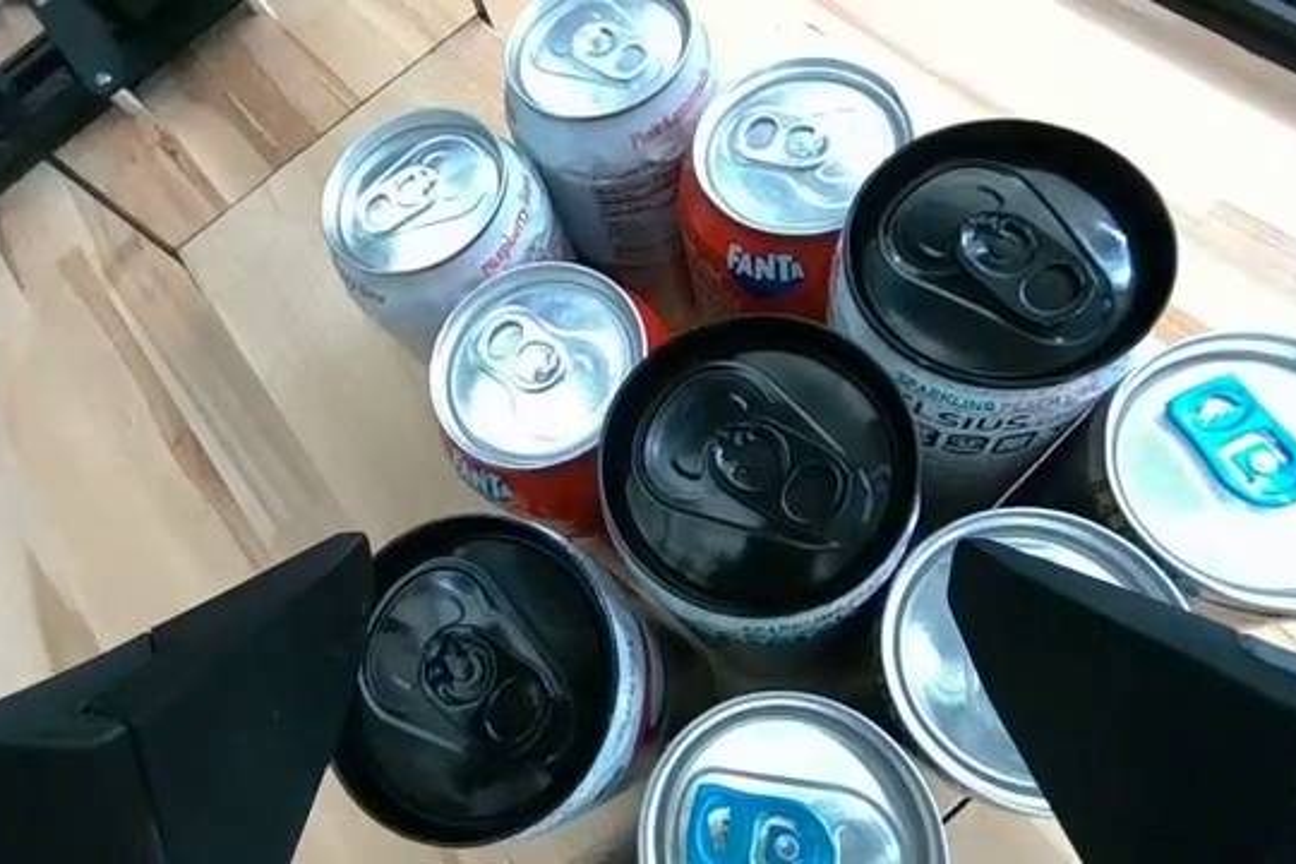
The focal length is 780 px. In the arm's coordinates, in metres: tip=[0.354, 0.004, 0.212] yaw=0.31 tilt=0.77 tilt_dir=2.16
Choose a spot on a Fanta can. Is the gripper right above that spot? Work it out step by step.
Fanta can: pixel (800, 147)
Where the gripper would land: (707, 592)
Offset right in the picture ~ 0.025 m
Offset up in the picture ~ 0.114 m
Picture right, in the arm's axes = (cos(yaw), sin(yaw)) = (cos(0.31), sin(0.31)) = (0.952, 0.305)
Picture up, in the arm's axes = (-sin(yaw), cos(yaw)) = (-0.305, 0.952)
Move = offset right * picture right + offset up * picture up = 0.025 * (0.952, 0.305) + 0.114 * (-0.305, 0.952) = (-0.011, 0.116) m
Goal = tip + move = (0.354, 0.004) + (-0.011, 0.116) = (0.343, 0.120) m
Distance to move = sqrt((-0.011)**2 + 0.116**2) = 0.117 m
Lined up (within 0.02 m)? 0.117 >= 0.02, so no
